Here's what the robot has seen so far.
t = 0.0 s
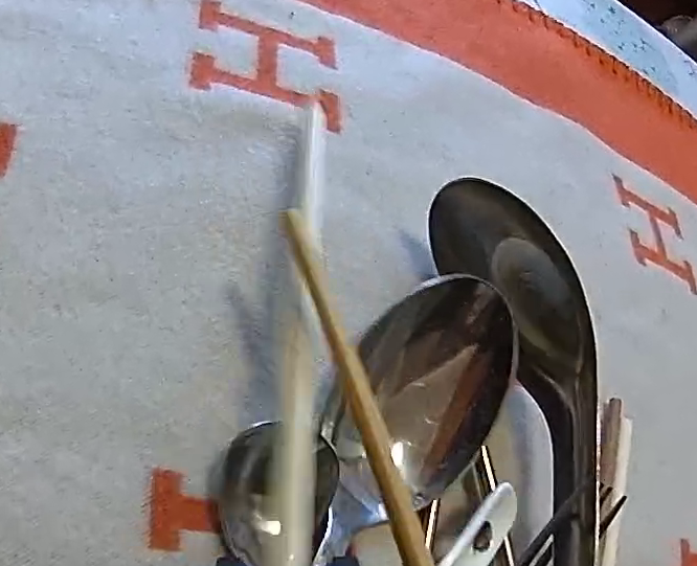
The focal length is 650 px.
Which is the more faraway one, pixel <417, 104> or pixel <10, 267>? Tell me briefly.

Farther: pixel <417, 104>

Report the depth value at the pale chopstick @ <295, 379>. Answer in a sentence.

I'd say 0.140m.

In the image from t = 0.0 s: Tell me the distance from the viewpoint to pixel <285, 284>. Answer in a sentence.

It's about 0.157m away.

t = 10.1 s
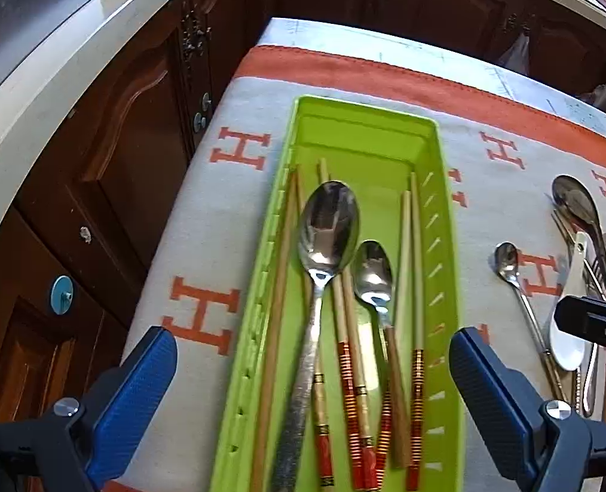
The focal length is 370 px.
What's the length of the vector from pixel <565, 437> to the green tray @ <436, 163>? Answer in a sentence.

It comes to 0.232m.

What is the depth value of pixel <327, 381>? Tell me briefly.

Around 0.208m.

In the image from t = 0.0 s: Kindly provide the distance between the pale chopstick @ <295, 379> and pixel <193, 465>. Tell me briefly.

Approximately 0.029m.

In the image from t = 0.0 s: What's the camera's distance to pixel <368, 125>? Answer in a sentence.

Its depth is about 0.197m.

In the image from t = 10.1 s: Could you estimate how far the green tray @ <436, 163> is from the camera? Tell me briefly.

Close to 0.260m.

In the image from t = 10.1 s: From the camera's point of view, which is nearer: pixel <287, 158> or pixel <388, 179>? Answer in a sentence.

Pretty sure it's pixel <287, 158>.

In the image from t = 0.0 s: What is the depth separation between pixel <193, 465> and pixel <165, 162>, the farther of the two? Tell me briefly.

0.030m.

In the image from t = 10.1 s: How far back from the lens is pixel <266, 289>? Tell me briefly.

0.214m or so.

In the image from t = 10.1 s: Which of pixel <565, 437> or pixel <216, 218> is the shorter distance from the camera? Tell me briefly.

Pixel <565, 437>, I think.

